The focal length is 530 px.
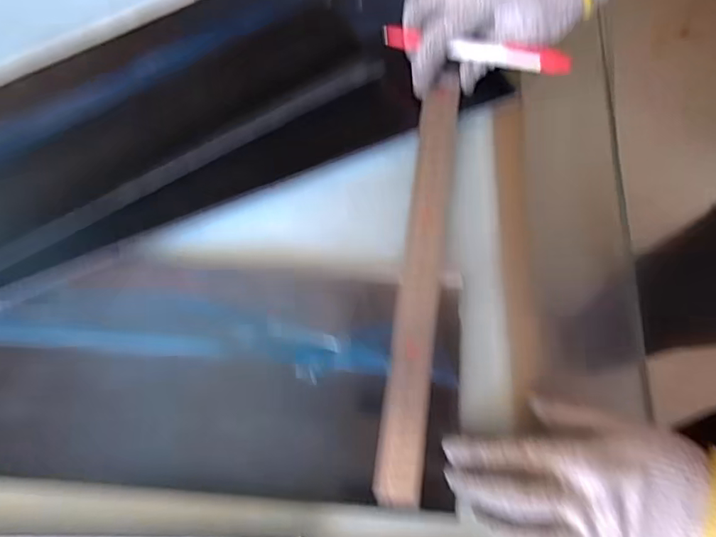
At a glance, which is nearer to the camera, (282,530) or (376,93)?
(282,530)

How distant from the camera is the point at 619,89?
1.655 m

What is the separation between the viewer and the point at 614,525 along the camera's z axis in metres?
0.305

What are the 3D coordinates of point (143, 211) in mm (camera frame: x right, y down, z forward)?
(-157, -42, 388)

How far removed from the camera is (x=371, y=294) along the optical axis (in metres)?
0.386

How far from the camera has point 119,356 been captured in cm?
37.6

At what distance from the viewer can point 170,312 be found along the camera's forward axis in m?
0.380

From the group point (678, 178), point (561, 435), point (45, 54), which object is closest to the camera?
point (561, 435)

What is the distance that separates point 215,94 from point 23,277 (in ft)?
0.640

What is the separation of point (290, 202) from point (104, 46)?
0.714 ft

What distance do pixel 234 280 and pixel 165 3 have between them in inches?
9.98

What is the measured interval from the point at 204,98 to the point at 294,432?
0.253m

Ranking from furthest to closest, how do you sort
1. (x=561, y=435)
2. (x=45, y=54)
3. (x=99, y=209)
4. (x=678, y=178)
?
1. (x=678, y=178)
2. (x=45, y=54)
3. (x=99, y=209)
4. (x=561, y=435)

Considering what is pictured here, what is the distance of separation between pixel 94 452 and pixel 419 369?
22.9 cm

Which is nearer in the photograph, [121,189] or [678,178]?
[121,189]

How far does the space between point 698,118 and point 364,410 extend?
5.821ft

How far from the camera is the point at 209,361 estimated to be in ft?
1.218

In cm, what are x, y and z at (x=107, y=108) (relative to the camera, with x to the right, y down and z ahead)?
(-19.3, -12.4, 40.8)

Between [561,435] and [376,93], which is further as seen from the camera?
[376,93]

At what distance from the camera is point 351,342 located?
376 millimetres

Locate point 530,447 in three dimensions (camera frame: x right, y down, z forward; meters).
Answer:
(0.109, 0.113, 0.334)

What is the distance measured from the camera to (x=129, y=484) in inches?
13.88

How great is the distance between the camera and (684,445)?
1.079 feet
